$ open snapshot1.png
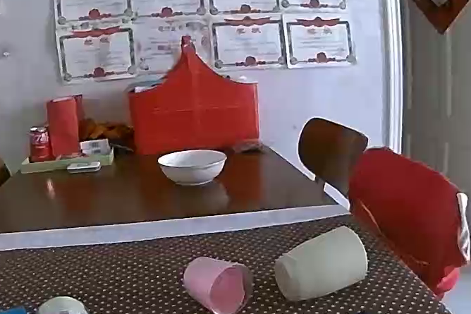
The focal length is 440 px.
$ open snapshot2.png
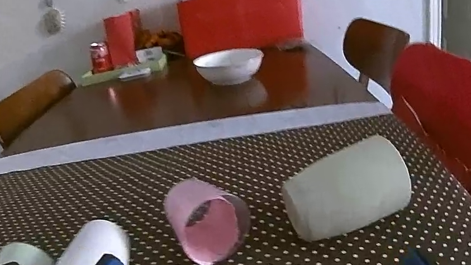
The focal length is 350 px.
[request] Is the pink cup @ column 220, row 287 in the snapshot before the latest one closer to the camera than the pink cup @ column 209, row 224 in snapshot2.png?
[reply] No.
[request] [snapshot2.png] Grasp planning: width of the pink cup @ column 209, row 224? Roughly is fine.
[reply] ~7 cm.
